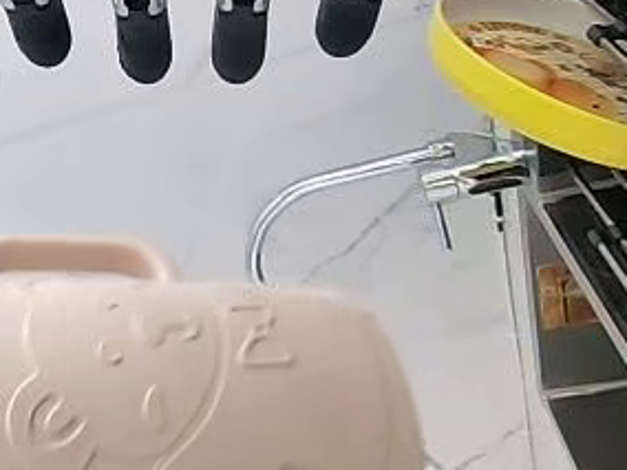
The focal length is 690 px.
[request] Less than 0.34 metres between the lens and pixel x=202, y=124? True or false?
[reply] false
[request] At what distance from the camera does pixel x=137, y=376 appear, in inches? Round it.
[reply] Approximately 6 inches.
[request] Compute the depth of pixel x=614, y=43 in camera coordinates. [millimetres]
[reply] Its depth is about 464 millimetres.
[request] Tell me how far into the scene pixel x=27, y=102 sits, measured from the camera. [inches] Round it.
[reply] 30 inches or so.
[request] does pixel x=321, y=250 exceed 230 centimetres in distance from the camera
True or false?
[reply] false
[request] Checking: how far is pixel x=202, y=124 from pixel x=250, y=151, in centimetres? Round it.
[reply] approx 7 centimetres
